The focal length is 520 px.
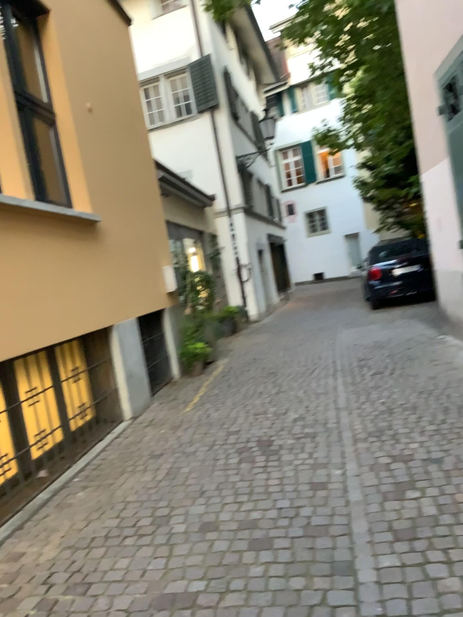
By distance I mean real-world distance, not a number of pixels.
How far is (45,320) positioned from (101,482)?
1.28 metres

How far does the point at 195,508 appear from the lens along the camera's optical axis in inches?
120

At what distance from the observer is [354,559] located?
2330 mm

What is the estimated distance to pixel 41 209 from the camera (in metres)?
4.16

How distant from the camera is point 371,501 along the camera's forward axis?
2.82 m

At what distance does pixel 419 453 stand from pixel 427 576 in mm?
1291

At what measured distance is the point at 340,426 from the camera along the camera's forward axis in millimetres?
4133

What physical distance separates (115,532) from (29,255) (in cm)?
212

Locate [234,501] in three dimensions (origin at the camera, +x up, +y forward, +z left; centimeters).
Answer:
(-119, 307, -2)

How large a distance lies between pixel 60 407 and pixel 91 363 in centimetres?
63

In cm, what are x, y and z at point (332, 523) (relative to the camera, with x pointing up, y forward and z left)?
(-114, 266, -53)

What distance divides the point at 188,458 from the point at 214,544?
134 cm

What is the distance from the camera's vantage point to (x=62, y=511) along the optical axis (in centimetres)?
329

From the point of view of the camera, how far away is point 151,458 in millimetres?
4035

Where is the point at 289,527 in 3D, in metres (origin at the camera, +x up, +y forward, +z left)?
(-1.17, 2.68, -0.31)

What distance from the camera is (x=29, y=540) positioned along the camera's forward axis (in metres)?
2.96

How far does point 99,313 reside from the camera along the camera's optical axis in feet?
16.3
